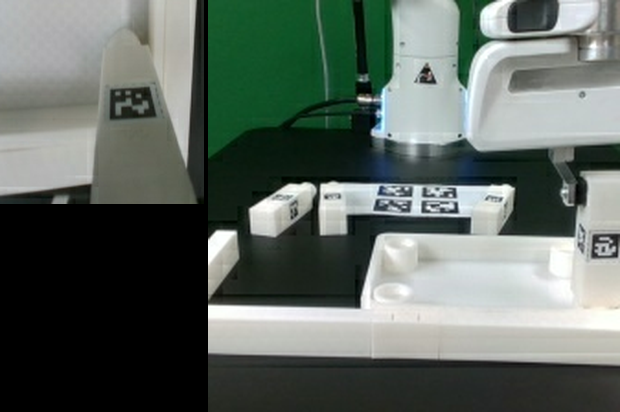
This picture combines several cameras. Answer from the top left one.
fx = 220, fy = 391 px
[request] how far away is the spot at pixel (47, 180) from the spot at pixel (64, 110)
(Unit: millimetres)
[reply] About 34 mm.
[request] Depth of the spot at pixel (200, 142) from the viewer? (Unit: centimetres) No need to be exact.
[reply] About 20 cm from the camera.
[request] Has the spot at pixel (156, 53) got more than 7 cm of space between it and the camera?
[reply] Yes
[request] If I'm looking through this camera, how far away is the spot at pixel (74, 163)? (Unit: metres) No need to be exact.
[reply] Approximately 0.17 m.
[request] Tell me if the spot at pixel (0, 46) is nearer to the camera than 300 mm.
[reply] Yes
